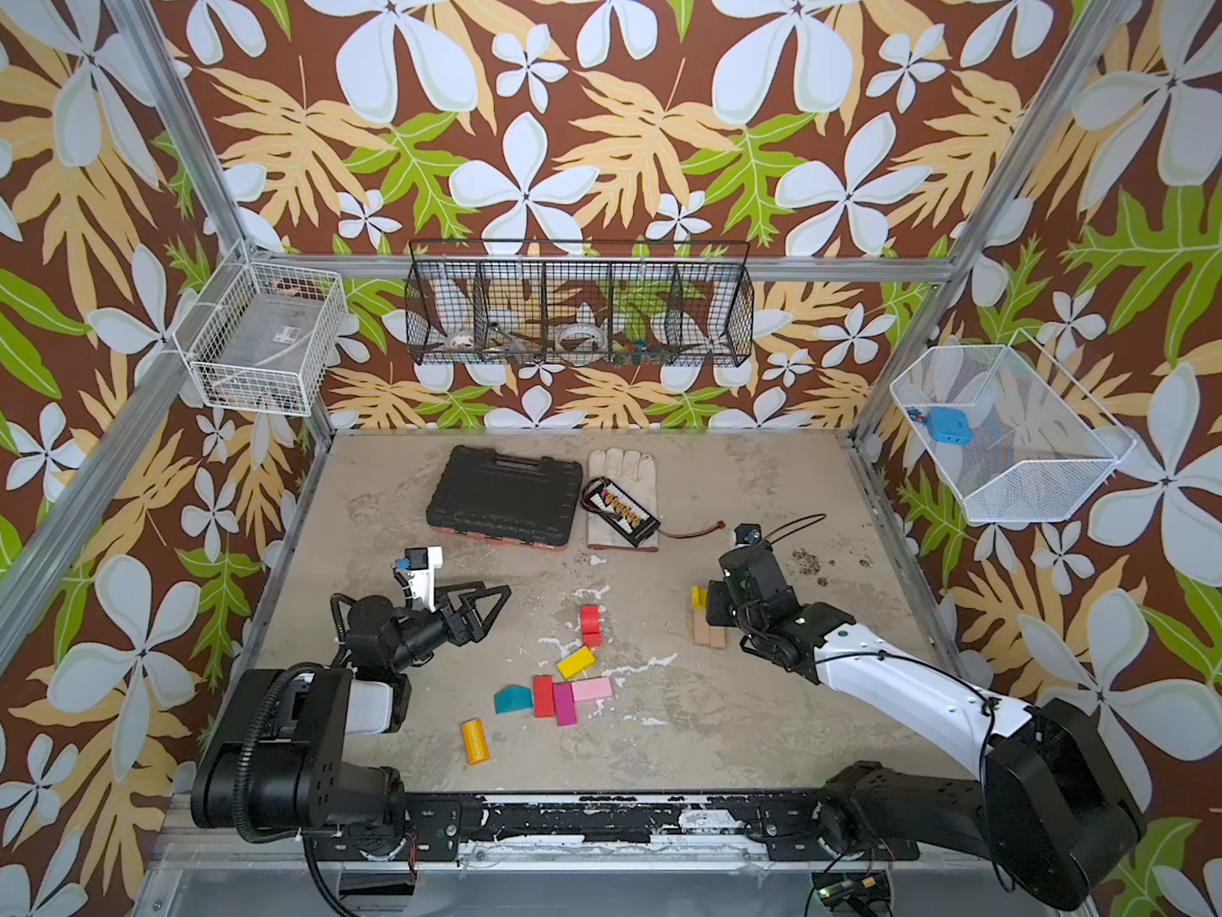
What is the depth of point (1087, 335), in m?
0.715
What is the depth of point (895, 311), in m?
1.037
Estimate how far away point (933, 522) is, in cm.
102.8
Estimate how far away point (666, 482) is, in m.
1.145
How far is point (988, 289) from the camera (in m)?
0.907
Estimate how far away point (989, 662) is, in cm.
89.3
